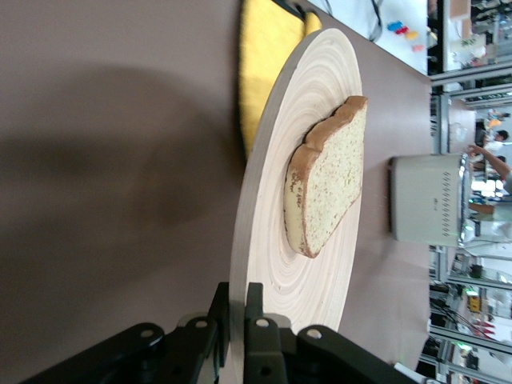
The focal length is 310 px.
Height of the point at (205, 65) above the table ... 0 millimeters
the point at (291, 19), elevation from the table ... 26 millimeters
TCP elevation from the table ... 139 millimeters
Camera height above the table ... 246 millimeters
